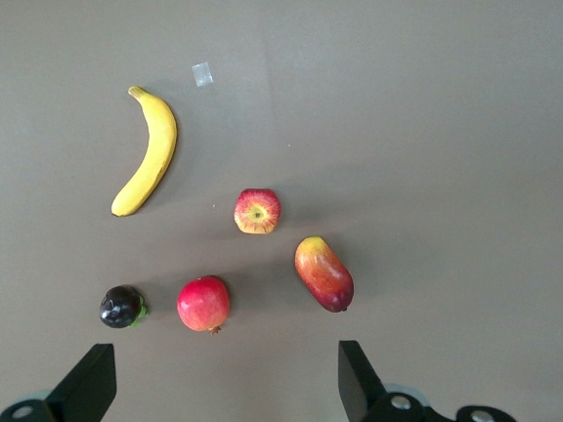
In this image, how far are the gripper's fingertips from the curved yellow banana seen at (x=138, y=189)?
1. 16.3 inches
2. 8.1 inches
1. 16.3 inches

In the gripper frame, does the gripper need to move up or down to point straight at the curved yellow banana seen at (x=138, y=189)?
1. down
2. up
2. up

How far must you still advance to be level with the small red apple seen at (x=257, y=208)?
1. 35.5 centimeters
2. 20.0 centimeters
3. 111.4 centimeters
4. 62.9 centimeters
1. 35.5 centimeters

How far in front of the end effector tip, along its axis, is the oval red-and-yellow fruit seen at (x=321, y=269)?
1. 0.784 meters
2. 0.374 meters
2. 0.374 meters

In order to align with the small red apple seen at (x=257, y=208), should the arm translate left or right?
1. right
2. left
1. right

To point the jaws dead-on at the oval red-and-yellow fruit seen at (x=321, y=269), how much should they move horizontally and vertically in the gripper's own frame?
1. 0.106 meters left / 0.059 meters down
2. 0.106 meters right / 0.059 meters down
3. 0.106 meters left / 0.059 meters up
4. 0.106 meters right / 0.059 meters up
2. 0.106 meters right / 0.059 meters down

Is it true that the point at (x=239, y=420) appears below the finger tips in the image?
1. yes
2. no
1. yes

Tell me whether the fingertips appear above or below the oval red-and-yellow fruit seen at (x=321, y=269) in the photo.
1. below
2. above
1. below

